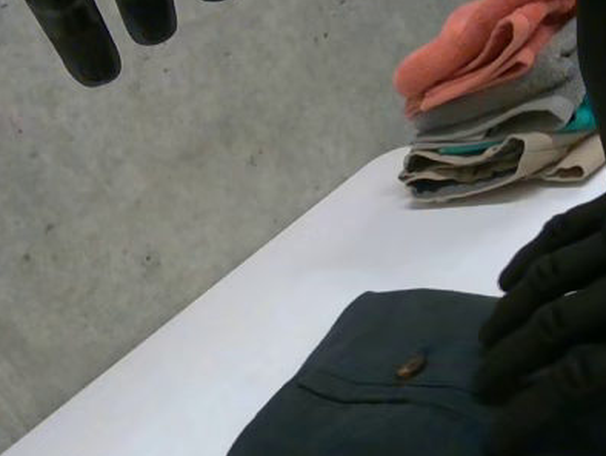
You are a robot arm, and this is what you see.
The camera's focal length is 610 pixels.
Which has the lower depth value, the point at x=99, y=293 or the point at x=436, y=267?
Answer:
The point at x=436, y=267 is nearer.
Which has the lower depth value, the point at x=91, y=208 or the point at x=316, y=71?
Answer:
The point at x=91, y=208 is nearer.
What's the camera's distance to the point at x=6, y=76? (Unit: centimeters)
Answer:
It's about 64.2 centimeters away.
How far does the camera sit from the point at x=37, y=162? (Unit: centimeters)
Answer:
Looks like 65.7 centimeters.
For this image, determine the depth of the point at x=133, y=285. (Unit: centimeters)
Answer:
Approximately 71.6 centimeters.
